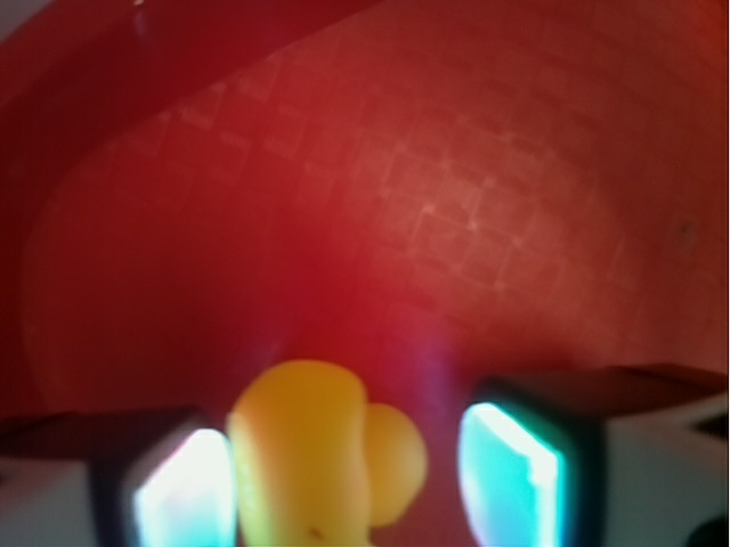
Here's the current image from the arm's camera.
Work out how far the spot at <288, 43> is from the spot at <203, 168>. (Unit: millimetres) 30
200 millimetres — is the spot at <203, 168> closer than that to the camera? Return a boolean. True
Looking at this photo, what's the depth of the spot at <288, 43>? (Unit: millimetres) 72
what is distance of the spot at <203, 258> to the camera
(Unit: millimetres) 78
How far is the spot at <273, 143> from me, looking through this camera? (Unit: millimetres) 74
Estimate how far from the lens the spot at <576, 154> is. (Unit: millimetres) 72
